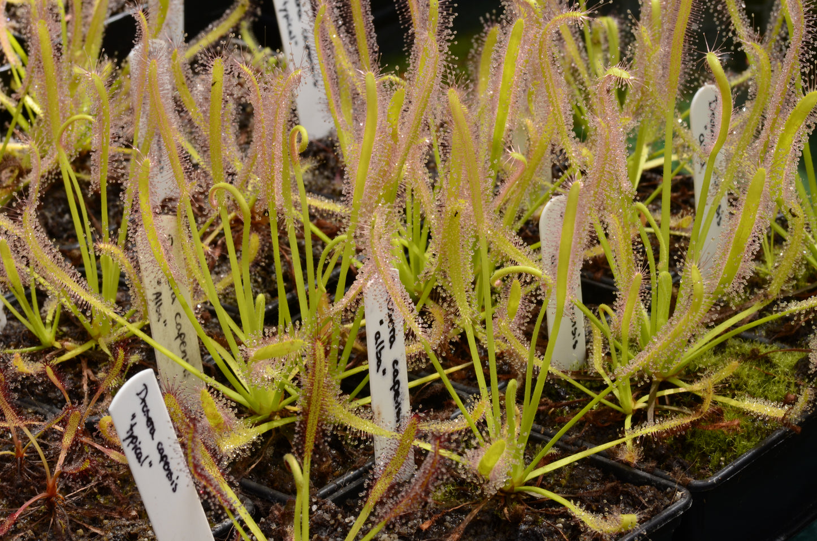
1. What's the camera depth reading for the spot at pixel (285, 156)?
Somewhere near 47.6 centimetres.
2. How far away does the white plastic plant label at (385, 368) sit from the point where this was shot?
About 45.7 centimetres.
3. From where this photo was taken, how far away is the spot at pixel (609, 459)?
I'd estimate 48.3 centimetres.
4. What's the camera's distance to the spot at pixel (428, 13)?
Roughly 51.3 centimetres.
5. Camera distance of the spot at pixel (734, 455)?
It's about 49.0 centimetres away.
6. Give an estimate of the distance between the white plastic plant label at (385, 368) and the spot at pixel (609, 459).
Looks like 9.7 centimetres.
